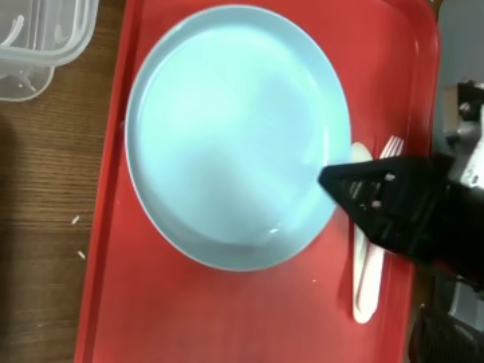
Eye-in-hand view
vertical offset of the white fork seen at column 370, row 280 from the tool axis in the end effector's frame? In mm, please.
175 millimetres down.
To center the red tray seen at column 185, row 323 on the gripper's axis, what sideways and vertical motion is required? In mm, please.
12 millimetres to the left, 158 millimetres down.
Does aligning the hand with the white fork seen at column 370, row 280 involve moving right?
Yep.
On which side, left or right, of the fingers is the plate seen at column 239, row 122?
Right.
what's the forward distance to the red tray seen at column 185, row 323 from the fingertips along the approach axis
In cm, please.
16.0 centimetres.
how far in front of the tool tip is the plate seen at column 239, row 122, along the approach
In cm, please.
23.6 centimetres.
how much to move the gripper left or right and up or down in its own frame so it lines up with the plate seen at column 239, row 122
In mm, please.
27 millimetres to the right, 34 millimetres down.
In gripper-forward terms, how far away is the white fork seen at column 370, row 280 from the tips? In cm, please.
22.7 centimetres.
